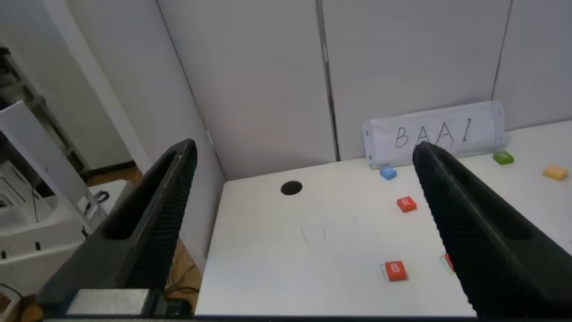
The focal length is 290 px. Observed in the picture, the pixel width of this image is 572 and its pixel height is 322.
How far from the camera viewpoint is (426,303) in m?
0.471

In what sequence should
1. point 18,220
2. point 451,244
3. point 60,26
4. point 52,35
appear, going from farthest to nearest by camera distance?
point 52,35 → point 18,220 → point 60,26 → point 451,244

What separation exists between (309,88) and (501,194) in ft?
1.610

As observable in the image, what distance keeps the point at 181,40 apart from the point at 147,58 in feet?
0.505

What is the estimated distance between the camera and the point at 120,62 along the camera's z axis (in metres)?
0.450

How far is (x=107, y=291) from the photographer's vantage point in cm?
6.2

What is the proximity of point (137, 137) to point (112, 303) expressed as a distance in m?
0.453

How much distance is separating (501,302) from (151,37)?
2.117ft

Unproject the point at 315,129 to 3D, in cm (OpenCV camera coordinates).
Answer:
(9.6, -8.4, 78.7)

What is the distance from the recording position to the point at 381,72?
700 millimetres

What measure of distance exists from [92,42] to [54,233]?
1264 millimetres

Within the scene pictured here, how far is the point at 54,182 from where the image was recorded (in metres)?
1.054

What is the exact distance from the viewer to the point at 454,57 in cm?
67.9

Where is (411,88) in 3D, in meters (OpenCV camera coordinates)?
(0.328, -0.180, 0.721)

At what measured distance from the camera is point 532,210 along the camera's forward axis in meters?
0.574

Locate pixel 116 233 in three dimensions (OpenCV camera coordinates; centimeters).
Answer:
(-4.6, 2.1, 8.0)

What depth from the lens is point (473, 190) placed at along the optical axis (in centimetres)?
9.4

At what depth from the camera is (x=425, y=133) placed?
0.747 m

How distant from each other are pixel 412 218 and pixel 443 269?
0.414 feet

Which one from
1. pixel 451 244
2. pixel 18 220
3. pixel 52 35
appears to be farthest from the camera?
pixel 52 35

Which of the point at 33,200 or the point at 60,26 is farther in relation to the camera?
the point at 33,200

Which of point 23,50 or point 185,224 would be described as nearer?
point 185,224

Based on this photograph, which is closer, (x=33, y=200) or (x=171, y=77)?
(x=171, y=77)
